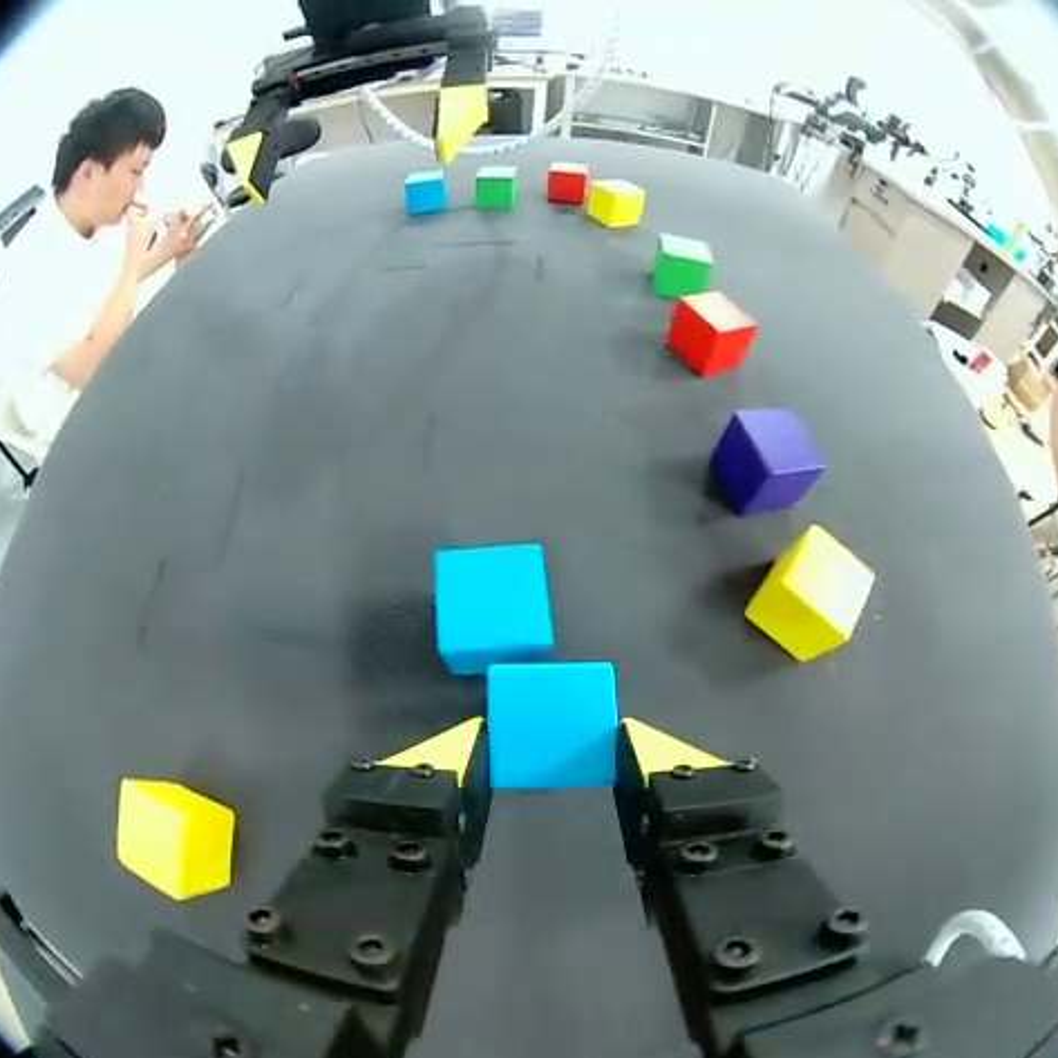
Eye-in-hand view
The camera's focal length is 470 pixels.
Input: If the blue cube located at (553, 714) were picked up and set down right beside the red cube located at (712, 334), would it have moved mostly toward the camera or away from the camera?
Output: away from the camera
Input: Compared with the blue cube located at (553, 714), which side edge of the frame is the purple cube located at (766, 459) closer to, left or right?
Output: right
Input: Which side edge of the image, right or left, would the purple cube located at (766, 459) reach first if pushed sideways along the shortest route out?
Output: right
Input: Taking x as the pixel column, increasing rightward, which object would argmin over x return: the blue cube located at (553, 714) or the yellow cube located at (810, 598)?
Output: the blue cube
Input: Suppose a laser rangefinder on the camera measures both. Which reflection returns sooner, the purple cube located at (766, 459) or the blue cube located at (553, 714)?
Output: the blue cube
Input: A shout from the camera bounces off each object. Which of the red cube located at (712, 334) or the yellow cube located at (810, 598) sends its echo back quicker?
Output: the yellow cube
